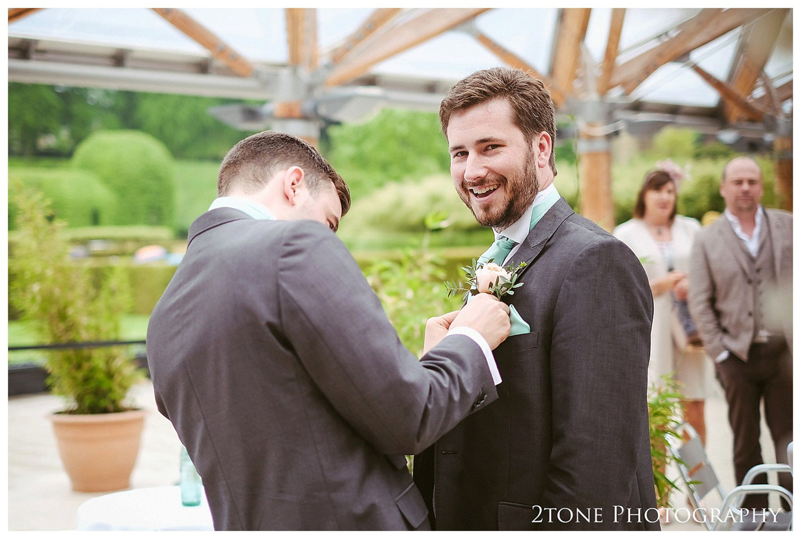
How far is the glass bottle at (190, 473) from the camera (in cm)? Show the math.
Edges: (184, 447), (184, 506)
Real span: about 19.1 cm
Span in pixels = 506 - 447 = 59 px
Focal length: about 670 px
Depth = focal length * real span / span in pixels = 670 * 19.1 / 59 = 216.9 cm
